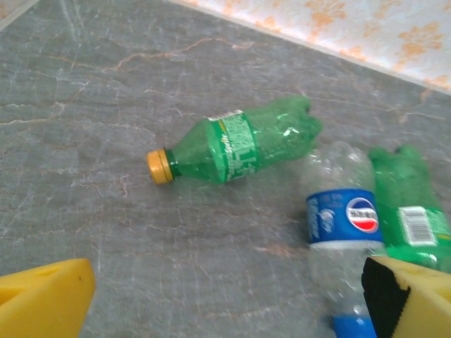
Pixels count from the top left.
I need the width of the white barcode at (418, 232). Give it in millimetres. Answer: Looks like 19 mm.
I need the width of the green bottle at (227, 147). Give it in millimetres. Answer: Looks like 57 mm.
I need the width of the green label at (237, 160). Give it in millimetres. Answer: Looks like 37 mm.
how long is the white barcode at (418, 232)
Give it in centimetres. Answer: My estimate is 3.0 cm.
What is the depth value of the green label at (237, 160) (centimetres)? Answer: The green label at (237, 160) sits about 23.4 cm away.
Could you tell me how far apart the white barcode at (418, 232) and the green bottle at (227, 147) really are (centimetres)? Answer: Roughly 16.3 cm in a straight line.
